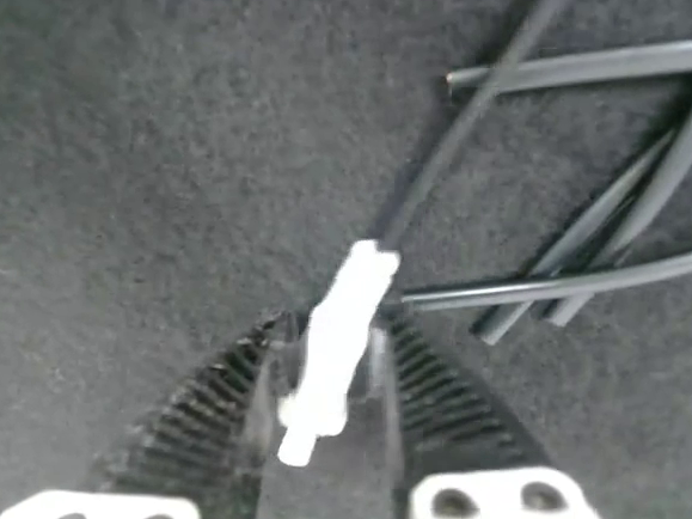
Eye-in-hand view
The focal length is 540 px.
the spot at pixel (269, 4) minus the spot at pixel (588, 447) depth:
-2 inches
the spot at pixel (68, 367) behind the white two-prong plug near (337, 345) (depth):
1 inch
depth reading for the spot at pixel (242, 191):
4 inches
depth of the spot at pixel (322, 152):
4 inches
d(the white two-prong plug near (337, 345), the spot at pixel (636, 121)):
3 inches
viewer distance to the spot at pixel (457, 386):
4 inches
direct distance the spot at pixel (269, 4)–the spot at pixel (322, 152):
1 inch
